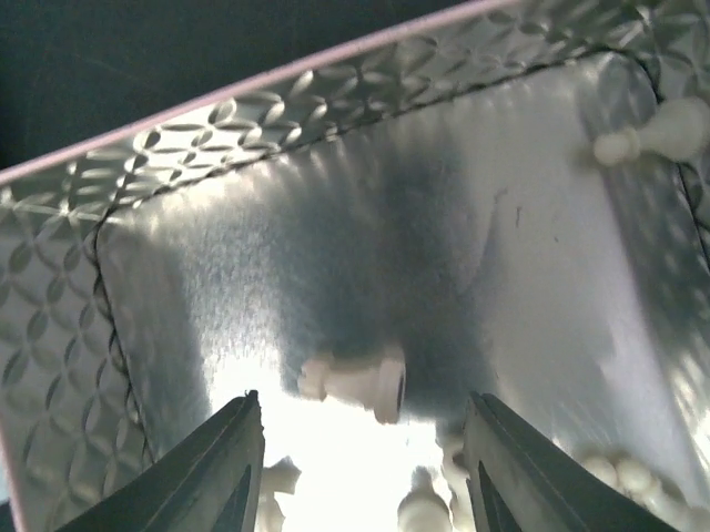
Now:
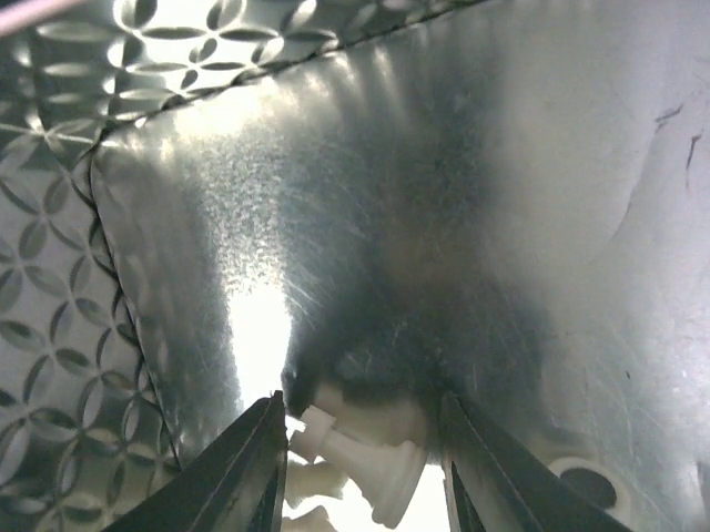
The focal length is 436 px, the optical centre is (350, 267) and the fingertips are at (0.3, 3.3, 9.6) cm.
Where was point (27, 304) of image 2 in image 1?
[50, 336]
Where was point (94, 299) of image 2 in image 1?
[96, 336]
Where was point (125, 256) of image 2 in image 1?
[119, 304]
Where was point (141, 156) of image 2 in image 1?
[135, 229]
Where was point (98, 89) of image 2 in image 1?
[111, 184]
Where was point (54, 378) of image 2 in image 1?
[65, 394]
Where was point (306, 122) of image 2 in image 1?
[260, 201]
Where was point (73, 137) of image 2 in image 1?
[87, 215]
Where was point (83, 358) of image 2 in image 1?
[87, 379]
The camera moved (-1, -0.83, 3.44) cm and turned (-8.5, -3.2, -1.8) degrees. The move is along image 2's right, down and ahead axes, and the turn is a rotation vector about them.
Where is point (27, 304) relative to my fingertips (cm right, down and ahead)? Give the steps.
Same point in image 1: (50, 336)
Lens distortion: small
Corrected for the turn = (50, 336) rotated by (8.5, 3.2, 1.8) degrees = (87, 261)
Disparity in x = 87 - 27 = 60 px
Pixels from centre = 87 - 350 = -263 px
Depth = (focal length * move right - pixels from centre * move ahead) / disparity = (436 * (-1) - (-263) * 3.44) / 60 = (-436 - (-904.72)) / 60 = 468.72 / 60 = 7.8 cm
Right of the camera = (x - centre x) * depth / focal length = (27 - 350) * 7.8 / 436 = -5.8 cm
Down from the camera = (y - centre y) * depth / focal length = (304 - 267) * 7.8 / 436 = 0.7 cm
Offset = (right, down, depth) - fingertips = (-5.8, 0.7, 7.8) - (0.3, 3.3, 9.6) = (-6.1, -2.6, -1.8) cm
Would closing now pinch that exact spot? no
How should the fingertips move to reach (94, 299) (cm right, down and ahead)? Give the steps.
Same point in image 1: (96, 336)
Lens distortion: small
Corrected for the turn = (96, 336) rotated by (8.5, 3.2, 1.8) degrees = (129, 262)
Disparity in y = 262 - 299 = -37 px
Pixels from centre = 262 - 267 = -5 px
Depth = (focal length * move down - pixels from centre * move ahead) / disparity = (436 * (-0.83) - (-5) * 3.44) / (-37) = (-361.88 - (-17.2)) / (-37) = -344.68 / (-37) = 9.3 cm
Right of the camera = (x - centre x) * depth / focal length = (94 - 350) * 9.3 / 436 = -5.5 cm
Down from the camera = (y - centre y) * depth / focal length = (299 - 267) * 9.3 / 436 = 0.7 cm
Offset = (right, down, depth) - fingertips = (-5.5, 0.7, 9.3) - (0.3, 3.3, 9.6) = (-5.8, -2.6, -0.3) cm
Would closing now pinch that exact spot? no
